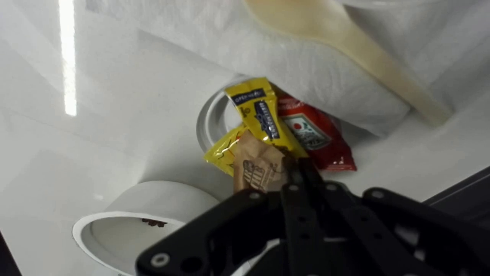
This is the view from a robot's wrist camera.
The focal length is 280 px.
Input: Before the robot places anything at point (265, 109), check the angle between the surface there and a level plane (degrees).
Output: 22
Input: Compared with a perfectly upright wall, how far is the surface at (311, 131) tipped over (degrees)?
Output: 87
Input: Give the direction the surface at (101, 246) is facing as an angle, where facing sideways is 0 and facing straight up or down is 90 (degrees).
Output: 30
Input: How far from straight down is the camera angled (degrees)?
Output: 45
